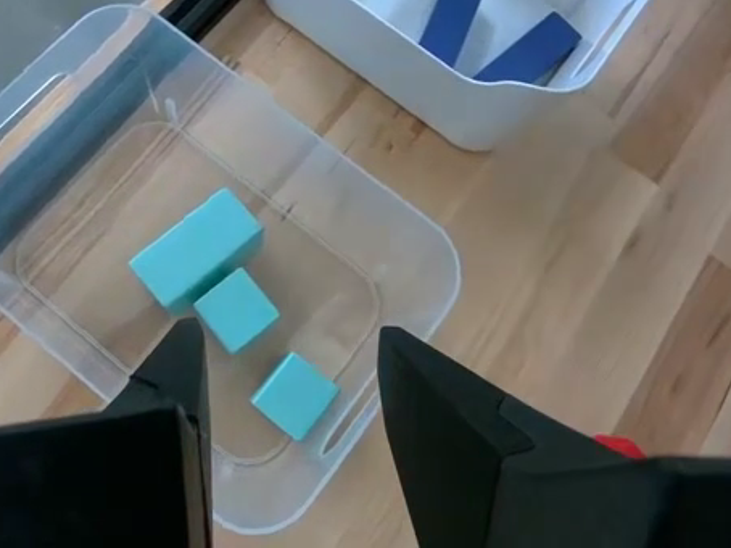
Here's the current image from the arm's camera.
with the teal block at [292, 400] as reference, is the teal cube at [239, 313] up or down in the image up
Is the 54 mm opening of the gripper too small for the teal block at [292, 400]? no
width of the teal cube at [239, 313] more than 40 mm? no
